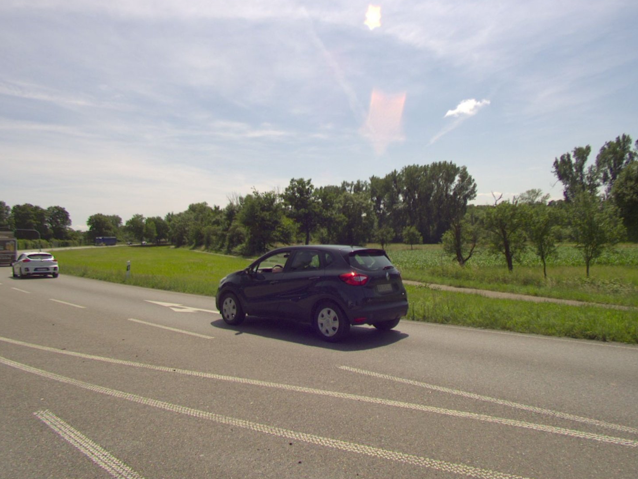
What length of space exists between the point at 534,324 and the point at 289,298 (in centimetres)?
452

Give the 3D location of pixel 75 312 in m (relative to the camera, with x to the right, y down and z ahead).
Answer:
(-5.96, 1.73, 10.71)

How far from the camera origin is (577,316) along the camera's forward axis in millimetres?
8072

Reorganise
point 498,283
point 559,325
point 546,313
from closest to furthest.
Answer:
point 559,325, point 546,313, point 498,283

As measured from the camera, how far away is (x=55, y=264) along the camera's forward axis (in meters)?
23.5

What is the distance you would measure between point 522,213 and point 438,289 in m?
18.7

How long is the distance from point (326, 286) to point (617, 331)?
15.8 ft

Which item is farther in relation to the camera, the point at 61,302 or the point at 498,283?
the point at 498,283

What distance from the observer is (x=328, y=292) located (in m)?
7.09

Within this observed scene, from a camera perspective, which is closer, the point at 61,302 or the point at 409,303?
the point at 409,303

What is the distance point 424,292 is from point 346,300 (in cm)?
118

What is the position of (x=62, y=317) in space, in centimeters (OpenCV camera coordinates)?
(-564, 167, 961)

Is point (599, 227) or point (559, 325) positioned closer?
point (559, 325)

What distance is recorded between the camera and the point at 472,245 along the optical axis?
90.7 ft

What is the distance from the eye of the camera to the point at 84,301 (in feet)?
43.7

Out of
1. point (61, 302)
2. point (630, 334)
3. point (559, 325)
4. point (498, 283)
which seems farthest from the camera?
point (498, 283)

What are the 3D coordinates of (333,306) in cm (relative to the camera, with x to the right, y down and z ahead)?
(23, 103, 692)

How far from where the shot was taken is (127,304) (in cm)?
1230

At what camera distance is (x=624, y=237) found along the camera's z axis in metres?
20.5

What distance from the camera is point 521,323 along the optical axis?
26.9 feet

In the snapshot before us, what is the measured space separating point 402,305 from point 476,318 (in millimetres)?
3287

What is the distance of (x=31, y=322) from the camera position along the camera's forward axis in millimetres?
9166

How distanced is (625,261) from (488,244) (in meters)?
19.1
